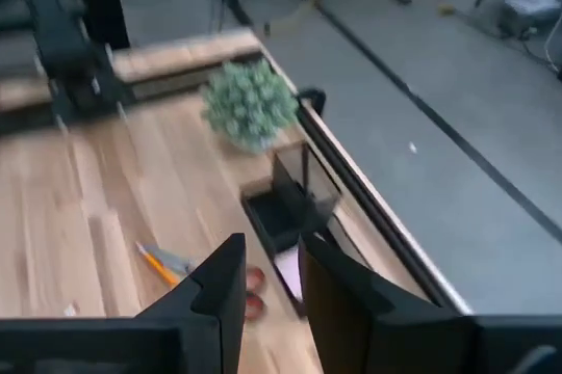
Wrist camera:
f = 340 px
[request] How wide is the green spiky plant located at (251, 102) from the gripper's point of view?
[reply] ~12.6 cm
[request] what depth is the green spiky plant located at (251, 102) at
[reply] ~49.2 cm
